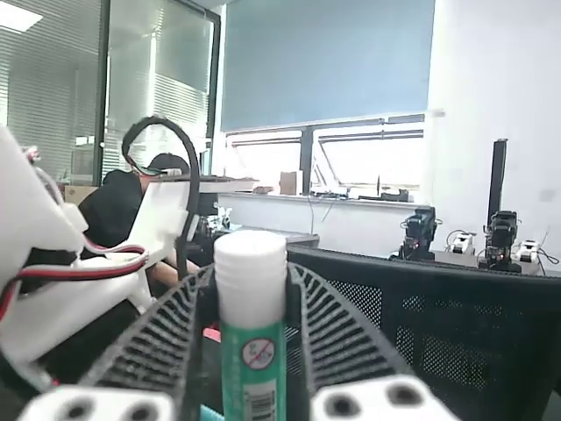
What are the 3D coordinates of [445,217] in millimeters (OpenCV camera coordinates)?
(928, 67, 2178)

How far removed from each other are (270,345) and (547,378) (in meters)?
0.44

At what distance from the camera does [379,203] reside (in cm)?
244.2

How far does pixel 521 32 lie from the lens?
195.9 cm

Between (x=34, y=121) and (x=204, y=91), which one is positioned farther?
(x=204, y=91)

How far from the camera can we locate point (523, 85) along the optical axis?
1960 mm

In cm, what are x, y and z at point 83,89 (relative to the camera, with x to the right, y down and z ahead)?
(-115.7, -69.8, 240.7)

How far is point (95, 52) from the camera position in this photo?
2.39 m

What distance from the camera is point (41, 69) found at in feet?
7.32

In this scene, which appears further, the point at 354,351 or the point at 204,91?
the point at 204,91

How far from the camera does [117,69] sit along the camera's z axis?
8.319ft

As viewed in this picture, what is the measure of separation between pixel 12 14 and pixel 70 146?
0.75m

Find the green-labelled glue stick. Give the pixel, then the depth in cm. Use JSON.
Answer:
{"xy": [252, 343], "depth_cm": 12.0}

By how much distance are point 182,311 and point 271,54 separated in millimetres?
3011

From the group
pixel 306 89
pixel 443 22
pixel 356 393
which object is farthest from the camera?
pixel 306 89

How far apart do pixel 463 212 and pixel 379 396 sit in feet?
7.44

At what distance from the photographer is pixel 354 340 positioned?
0.302ft

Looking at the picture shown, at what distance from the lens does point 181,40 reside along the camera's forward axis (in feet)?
9.07
